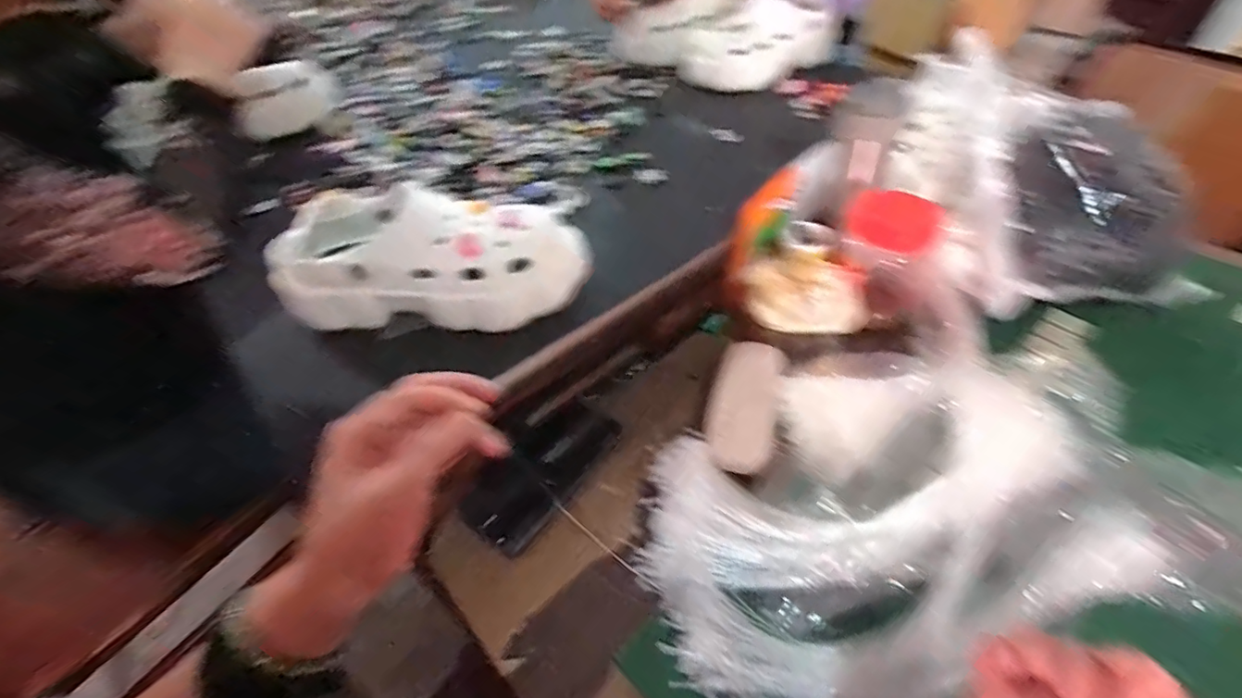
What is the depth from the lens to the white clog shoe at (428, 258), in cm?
51.3
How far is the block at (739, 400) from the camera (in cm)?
53.7
